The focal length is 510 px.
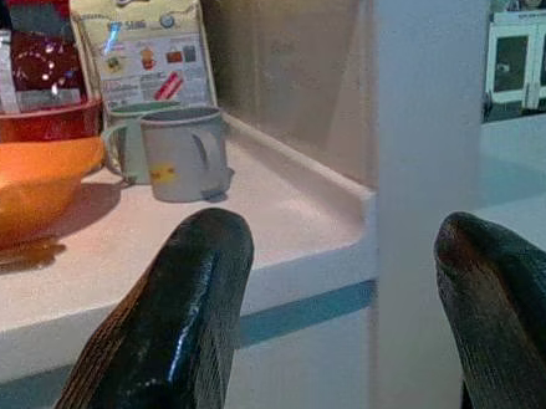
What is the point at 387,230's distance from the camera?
385mm

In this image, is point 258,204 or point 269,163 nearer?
point 258,204

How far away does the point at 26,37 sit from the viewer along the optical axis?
2.124 feet

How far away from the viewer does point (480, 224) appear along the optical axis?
90 mm

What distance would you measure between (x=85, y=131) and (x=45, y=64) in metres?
0.13

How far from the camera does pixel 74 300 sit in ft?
1.11

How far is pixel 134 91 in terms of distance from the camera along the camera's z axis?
0.61m

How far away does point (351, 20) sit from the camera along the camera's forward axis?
34.9cm

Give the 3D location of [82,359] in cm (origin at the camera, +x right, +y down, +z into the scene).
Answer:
(-2.5, 2.0, 6.8)

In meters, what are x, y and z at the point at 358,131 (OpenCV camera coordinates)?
(0.064, -0.054, 0.373)

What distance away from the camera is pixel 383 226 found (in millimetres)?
382

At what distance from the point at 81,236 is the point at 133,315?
0.39 meters

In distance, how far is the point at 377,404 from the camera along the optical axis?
45.6 centimetres

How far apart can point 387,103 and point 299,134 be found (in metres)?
0.16

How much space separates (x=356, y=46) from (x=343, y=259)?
6.05 inches

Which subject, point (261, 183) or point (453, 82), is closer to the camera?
point (453, 82)

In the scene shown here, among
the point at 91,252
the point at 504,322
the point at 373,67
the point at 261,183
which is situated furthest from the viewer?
the point at 261,183

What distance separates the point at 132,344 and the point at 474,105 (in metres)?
0.36

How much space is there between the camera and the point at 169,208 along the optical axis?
0.48 meters

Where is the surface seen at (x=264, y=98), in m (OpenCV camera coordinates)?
(-0.009, -0.119, 0.569)

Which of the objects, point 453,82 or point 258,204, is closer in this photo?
point 453,82

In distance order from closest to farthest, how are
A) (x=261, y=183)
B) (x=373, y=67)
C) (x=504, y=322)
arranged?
(x=504, y=322) → (x=373, y=67) → (x=261, y=183)

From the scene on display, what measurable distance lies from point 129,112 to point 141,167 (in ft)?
0.25
